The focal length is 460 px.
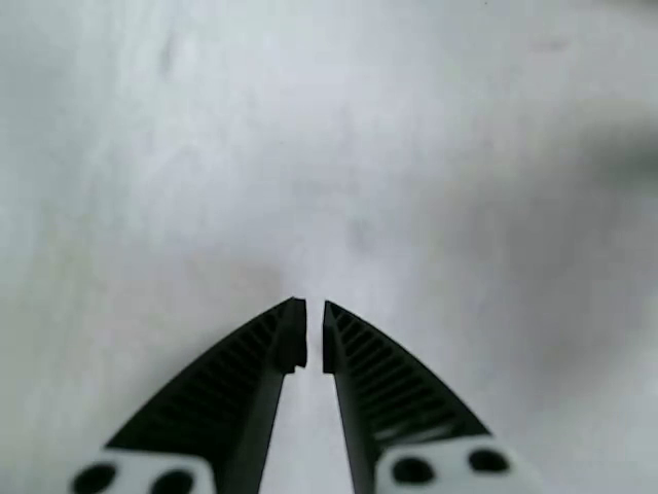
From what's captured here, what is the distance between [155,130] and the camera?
0.183m

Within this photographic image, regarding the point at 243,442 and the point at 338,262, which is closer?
the point at 243,442

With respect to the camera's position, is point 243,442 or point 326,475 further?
point 326,475

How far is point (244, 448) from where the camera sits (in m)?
0.086

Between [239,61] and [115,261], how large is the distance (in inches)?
3.70

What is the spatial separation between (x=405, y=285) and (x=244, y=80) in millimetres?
108

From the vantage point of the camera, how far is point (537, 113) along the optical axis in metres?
0.210

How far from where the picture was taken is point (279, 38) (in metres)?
0.197

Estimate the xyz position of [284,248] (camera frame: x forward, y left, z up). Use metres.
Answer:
(0.190, 0.018, -0.001)

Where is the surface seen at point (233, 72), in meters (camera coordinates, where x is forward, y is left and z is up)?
(0.190, 0.038, 0.071)

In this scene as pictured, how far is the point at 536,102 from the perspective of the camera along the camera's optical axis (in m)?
0.211

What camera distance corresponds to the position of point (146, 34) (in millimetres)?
186

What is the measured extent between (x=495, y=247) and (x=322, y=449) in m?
0.111

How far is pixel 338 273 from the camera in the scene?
0.194 m

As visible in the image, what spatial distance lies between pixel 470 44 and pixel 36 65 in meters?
0.180

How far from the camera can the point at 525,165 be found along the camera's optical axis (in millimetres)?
208

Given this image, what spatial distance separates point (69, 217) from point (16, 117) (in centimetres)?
4.3

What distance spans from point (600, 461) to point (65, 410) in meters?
0.221

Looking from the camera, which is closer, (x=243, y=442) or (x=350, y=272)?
(x=243, y=442)

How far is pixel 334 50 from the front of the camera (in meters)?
0.202

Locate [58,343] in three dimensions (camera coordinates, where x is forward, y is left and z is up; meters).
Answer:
(0.172, 0.100, -0.036)
